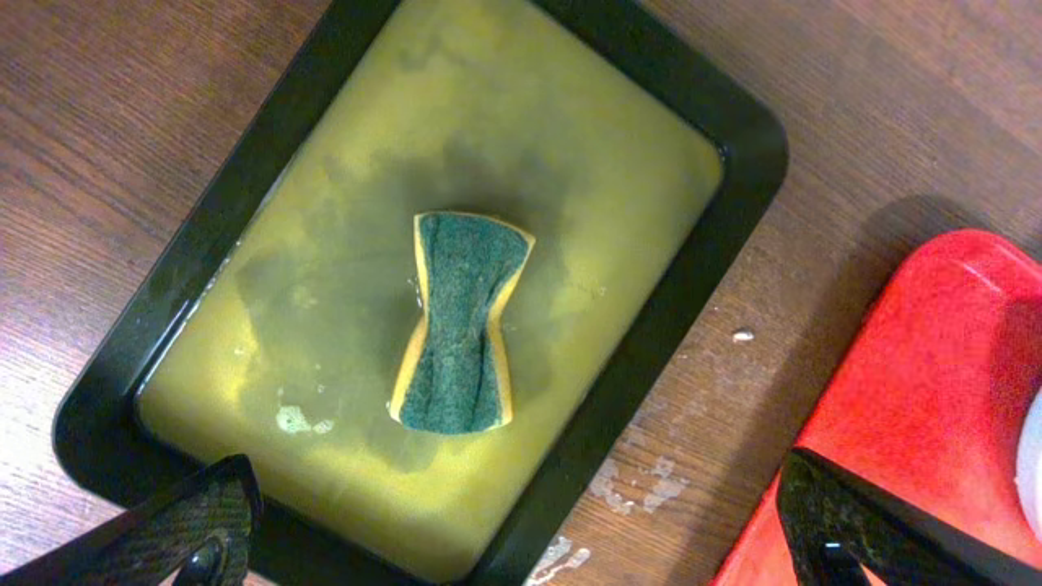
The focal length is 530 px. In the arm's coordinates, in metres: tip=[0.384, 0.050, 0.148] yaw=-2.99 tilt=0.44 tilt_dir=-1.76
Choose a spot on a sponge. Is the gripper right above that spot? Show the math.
Sponge: at (450, 399)
Spot straight below the gripper: (472, 361)
Error right in the image ≈ -0.008 m
Error up in the image ≈ -0.016 m
Image right, in the arm's axes = (cos(yaw), sin(yaw)) = (cos(-2.99), sin(-2.99)) = (-0.989, -0.151)
Image up, in the arm's axes = (-sin(yaw), cos(yaw)) = (0.151, -0.989)
Move = error right * image right + error up * image up = -0.008 * (-0.989, -0.151) + (-0.016) * (0.151, -0.989) = (0.005, 0.017) m
Target = tip + move = (0.384, 0.050) + (0.005, 0.017) = (0.389, 0.067) m
Distance to move = sqrt(0.005^2 + 0.017^2) = 0.018 m
Lined up (within 0.02 m)? 0.018 < 0.02, so yes
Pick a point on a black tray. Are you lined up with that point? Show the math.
Black tray: at (114, 461)
Spot straight below the gripper: (472, 361)
Error right in the image ≈ -0.138 m
Error up in the image ≈ -0.039 m
Image right, in the arm's axes = (cos(yaw), sin(yaw)) = (cos(-2.99), sin(-2.99)) = (-0.989, -0.151)
Image up, in the arm's axes = (-sin(yaw), cos(yaw)) = (0.151, -0.989)
Move = error right * image right + error up * image up = -0.138 * (-0.989, -0.151) + (-0.039) * (0.151, -0.989) = (0.131, 0.059) m
Target = tip + move = (0.384, 0.050) + (0.131, 0.059) = (0.515, 0.109) m
Distance to move = sqrt(0.131^2 + 0.059^2) = 0.144 m
Lined up (within 0.02 m)? 0.144 >= 0.02, so no
